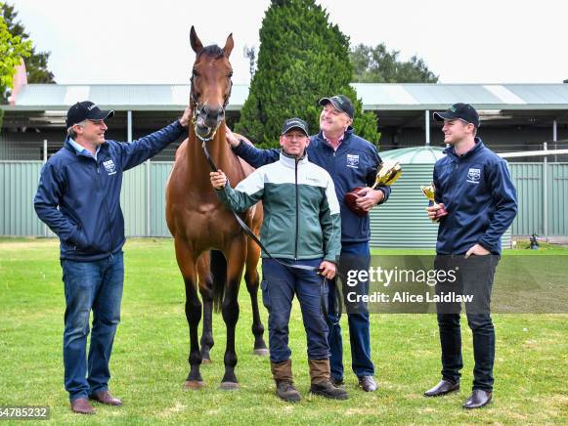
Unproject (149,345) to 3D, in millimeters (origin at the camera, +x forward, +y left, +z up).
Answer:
(7167, 1351, -1327)

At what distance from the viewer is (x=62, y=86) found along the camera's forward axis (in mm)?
29469

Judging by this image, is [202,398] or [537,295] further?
[537,295]

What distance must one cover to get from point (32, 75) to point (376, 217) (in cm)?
3587

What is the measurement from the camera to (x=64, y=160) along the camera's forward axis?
4.76 metres

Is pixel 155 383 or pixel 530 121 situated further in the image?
pixel 530 121

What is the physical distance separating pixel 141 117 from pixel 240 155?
21.7 m

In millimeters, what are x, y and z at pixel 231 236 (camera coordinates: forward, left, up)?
(5573, 411, -186)

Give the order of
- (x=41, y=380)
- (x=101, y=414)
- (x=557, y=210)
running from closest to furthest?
1. (x=101, y=414)
2. (x=41, y=380)
3. (x=557, y=210)

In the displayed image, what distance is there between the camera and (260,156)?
576cm

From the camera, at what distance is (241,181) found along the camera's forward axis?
214 inches

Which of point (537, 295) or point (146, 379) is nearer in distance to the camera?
point (146, 379)

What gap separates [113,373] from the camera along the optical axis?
19.7 feet

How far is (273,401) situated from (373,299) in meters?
1.07

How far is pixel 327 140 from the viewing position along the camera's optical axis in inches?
218

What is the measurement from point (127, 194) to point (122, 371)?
1749 cm

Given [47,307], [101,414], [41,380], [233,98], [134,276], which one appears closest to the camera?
[101,414]

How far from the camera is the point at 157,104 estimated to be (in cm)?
2530

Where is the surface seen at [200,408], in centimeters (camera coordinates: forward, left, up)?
(492, 57, -135)

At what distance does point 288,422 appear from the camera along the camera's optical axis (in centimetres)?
455

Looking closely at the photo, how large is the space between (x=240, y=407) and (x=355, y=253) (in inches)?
56.9

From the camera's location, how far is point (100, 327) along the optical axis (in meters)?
5.05

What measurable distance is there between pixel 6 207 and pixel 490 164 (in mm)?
20695
